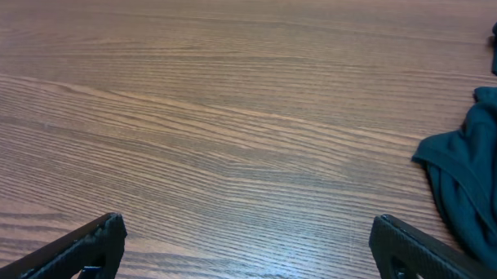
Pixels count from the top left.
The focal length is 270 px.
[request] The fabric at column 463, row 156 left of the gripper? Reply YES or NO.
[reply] NO
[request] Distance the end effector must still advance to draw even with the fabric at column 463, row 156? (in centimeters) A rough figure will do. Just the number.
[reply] 14
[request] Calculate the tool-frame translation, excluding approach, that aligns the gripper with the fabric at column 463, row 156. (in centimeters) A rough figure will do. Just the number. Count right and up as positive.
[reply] [20, -5]
